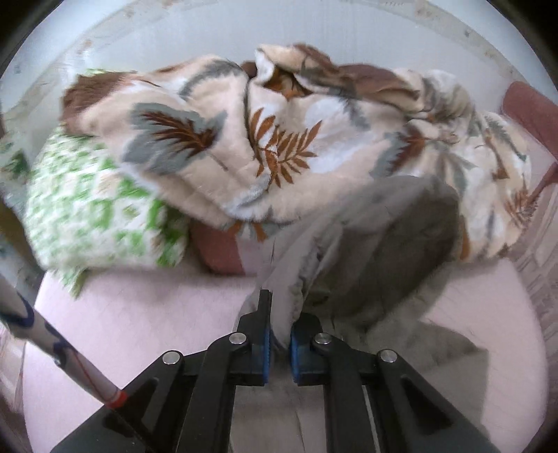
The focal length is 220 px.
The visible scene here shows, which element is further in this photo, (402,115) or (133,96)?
(402,115)

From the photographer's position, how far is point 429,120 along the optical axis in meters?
0.275

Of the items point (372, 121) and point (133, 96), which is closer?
point (133, 96)

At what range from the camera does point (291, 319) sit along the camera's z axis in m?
0.087

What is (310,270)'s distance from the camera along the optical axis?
9.9cm

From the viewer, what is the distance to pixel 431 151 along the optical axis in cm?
27.0

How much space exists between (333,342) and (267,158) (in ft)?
0.768

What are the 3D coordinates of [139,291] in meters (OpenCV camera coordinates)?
(-0.252, 0.093, 0.327)

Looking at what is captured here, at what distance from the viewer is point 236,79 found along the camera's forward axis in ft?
0.878

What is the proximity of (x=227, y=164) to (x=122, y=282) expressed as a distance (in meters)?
0.310

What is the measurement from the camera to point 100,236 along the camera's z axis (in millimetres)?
222

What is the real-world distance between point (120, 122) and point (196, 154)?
128 millimetres

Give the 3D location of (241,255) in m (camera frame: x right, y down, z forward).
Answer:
(-0.059, 0.025, 0.360)

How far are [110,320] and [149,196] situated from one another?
25.8 cm

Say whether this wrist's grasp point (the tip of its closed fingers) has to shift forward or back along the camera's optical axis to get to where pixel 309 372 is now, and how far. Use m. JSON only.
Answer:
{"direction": "back", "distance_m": 0.067}

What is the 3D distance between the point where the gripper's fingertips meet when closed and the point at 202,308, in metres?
0.247

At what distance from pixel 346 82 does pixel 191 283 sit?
0.445m

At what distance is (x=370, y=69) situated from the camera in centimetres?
26.5

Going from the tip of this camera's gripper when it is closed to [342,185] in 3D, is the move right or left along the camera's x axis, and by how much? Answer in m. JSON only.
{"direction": "right", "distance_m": 0.089}

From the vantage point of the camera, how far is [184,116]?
0.721 ft

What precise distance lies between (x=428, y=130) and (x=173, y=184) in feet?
1.337

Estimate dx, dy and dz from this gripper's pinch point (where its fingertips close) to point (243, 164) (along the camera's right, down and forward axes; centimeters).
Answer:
(-4.2, -12.8, 11.7)

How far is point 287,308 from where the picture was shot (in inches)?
3.53

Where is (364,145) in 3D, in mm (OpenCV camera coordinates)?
(127, -138, 271)
